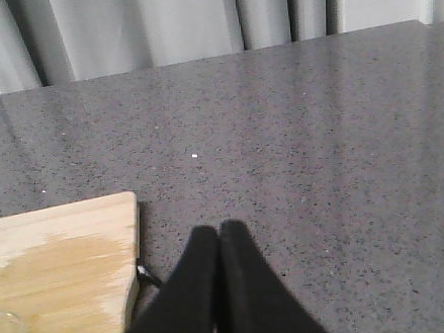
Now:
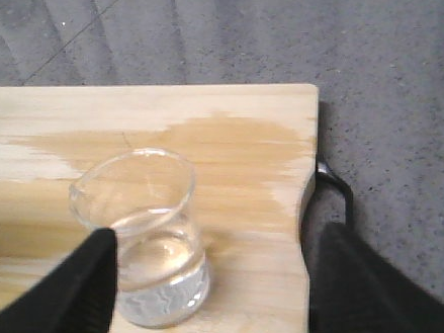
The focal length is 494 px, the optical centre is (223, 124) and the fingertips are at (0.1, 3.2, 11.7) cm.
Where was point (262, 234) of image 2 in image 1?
out of view
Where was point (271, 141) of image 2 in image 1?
[99, 255]
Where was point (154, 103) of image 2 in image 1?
out of view
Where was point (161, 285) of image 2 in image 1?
out of view
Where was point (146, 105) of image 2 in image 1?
out of view
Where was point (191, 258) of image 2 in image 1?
out of view
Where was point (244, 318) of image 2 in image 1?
out of view
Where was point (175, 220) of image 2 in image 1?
out of view
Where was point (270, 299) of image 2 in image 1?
out of view
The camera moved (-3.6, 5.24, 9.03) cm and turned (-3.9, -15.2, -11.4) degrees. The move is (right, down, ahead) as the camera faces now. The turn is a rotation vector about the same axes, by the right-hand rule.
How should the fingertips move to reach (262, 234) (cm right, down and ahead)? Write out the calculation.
Same point in image 1: out of view, so can't triangulate
Depth by eye: about 24.0 cm
Right of the camera = (x - centre x) * depth / focal length = (262 - 223) * 24.0 / 494 = 1.9 cm
Down from the camera = (y - centre y) * depth / focal length = (234 - 124) * 24.0 / 494 = 5.3 cm
Offset = (right, down, depth) - fingertips = (1.9, 5.3, 24.0) - (0.1, 3.2, 11.7) = (1.8, 2.1, 12.3) cm
If I closed now, would that point be between the fingertips? no
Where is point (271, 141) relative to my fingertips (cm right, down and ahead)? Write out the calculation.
Same point in image 1: (99, 255)
Lens distortion: small
With the camera's turn undone = (99, 255) rotated by (3.9, 15.2, 11.4) degrees = (214, 203)
Shift in y = 203 - 141 = 62 px
Pixels from centre = 203 - 124 = 79 px
Depth = (focal length * move down - pixels from centre * move ahead) / shift = (494 * 5.24 - 79 * 9.03) / 62 = (2588.56 - 713.37) / 62 = 1875.19 / 62 = 30.2 cm
Right of the camera = (x - centre x) * depth / focal length = (271 - 223) * 30.2 / 494 = 2.9 cm
Down from the camera = (y - centre y) * depth / focal length = (141 - 124) * 30.2 / 494 = 1.0 cm
Offset = (right, down, depth) - fingertips = (2.9, 1.0, 30.2) - (0.1, 3.2, 11.7) = (2.8, -2.2, 18.5) cm
If I closed now, would that point be between the fingertips? no
